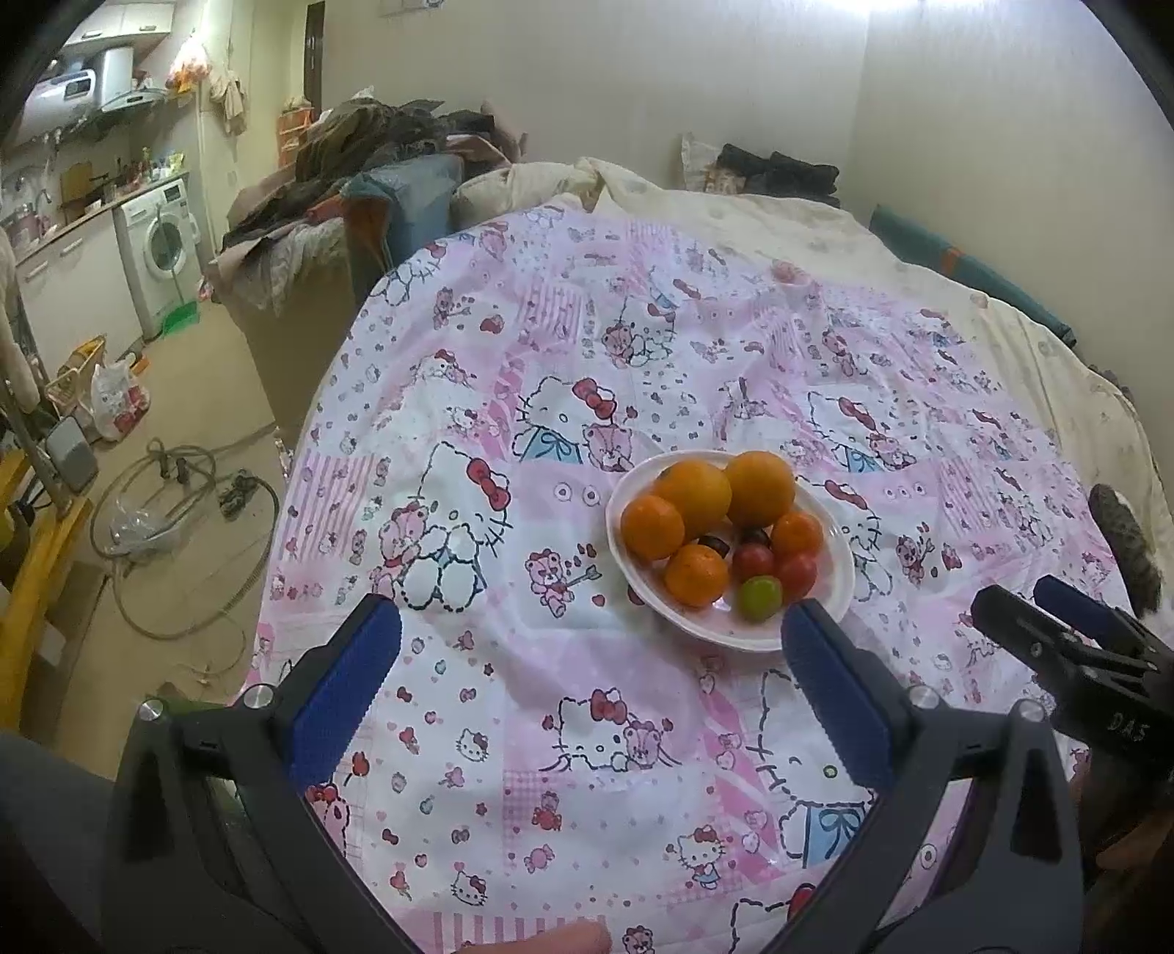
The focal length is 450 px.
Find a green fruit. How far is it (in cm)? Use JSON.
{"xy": [760, 597], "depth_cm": 28.3}
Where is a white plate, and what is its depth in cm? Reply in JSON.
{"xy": [642, 574], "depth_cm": 29.3}
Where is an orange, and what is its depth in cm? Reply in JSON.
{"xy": [695, 574], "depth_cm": 28.1}
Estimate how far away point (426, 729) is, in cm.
20.1
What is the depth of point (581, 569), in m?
0.299
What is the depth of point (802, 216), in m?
1.111
